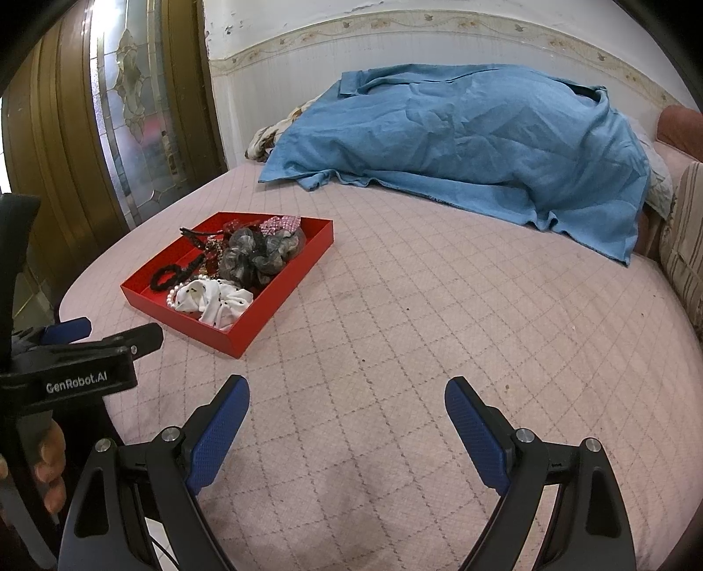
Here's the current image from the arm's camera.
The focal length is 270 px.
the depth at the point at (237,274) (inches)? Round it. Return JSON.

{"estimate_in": 11}

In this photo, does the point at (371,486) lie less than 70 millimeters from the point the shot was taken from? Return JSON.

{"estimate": false}

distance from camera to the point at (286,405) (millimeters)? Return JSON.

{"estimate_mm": 202}

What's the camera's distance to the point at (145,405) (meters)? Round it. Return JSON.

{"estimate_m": 0.20}

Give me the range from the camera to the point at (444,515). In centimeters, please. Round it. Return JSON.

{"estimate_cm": 13}

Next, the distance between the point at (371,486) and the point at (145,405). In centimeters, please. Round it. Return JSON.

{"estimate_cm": 22}

